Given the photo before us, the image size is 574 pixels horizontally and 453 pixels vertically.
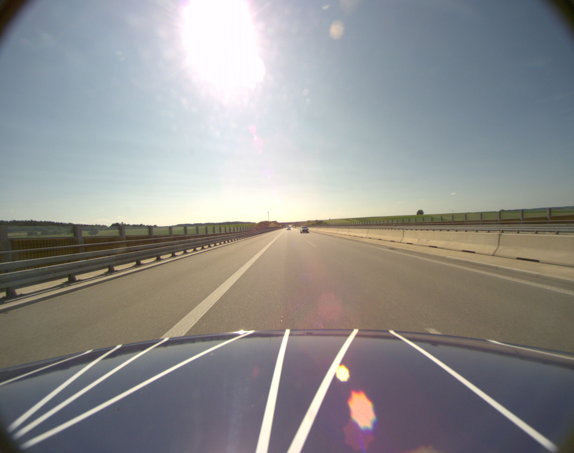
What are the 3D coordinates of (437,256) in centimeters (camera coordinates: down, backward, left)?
(122, -877, -650)

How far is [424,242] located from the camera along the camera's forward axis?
11.2 meters

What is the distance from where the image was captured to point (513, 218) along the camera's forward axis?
1993 cm

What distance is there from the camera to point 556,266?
219 inches

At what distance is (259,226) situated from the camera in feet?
181

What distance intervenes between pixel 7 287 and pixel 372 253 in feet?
42.2

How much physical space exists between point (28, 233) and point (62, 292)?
95.8 inches

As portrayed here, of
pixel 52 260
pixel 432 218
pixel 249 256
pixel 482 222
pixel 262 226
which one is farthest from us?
pixel 262 226

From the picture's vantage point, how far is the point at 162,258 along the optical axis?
11298 mm

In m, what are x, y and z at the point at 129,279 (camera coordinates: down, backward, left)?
(1.78, -7.02, 5.51)

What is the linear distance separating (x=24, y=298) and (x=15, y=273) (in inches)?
30.4

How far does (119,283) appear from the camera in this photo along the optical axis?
656cm

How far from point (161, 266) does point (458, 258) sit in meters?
12.5

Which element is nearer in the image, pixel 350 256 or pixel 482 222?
pixel 350 256

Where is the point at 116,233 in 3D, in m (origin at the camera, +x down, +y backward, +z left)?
(0.21, -9.37, 7.96)

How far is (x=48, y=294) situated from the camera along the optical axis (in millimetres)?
5383

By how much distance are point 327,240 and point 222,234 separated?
12.1 meters

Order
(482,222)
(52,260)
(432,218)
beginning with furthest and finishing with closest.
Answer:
(432,218) > (482,222) > (52,260)

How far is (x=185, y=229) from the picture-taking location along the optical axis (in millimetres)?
15420

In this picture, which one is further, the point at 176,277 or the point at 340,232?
the point at 340,232

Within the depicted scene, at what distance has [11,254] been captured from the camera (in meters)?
5.68

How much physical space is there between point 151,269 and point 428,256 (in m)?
12.1
